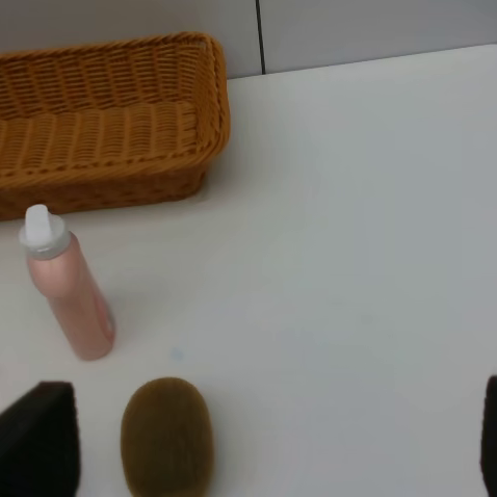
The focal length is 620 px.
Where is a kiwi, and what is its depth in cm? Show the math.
Location: (165, 435)
Edges: (121, 437), (213, 437)
Size in pixels = 213 - 121 = 92 px
True size ≈ 5.4 cm
Distance from the camera = focal length * true size / size in pixels = 620 * 5.4 / 92 = 36.4 cm
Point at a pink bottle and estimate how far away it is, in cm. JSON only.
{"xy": [70, 288], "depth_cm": 38.4}
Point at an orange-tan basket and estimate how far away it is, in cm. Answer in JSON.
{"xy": [74, 123], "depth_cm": 62.7}
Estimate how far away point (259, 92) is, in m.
0.640
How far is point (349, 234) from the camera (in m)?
0.501
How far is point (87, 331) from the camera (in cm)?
42.1
